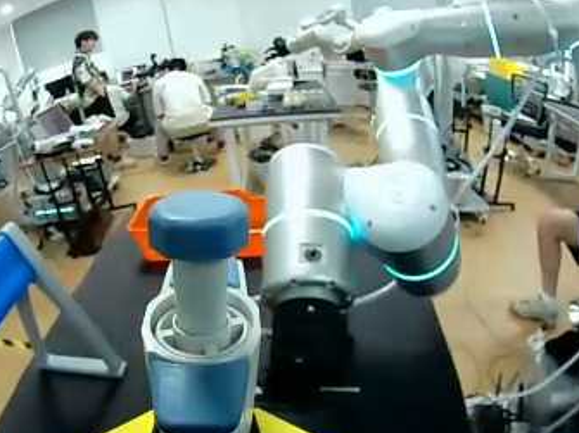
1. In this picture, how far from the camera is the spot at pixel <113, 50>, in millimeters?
4813 millimeters from the camera.
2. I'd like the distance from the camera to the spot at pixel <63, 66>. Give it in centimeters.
Close to 481.5 centimeters.
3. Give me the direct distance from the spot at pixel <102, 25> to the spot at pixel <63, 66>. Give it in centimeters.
Approximately 98.5 centimeters.
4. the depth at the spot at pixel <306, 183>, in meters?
Around 0.393 meters.
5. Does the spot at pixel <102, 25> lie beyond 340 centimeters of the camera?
yes
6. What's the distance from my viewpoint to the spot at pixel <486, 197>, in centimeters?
Close to 258.2 centimeters.
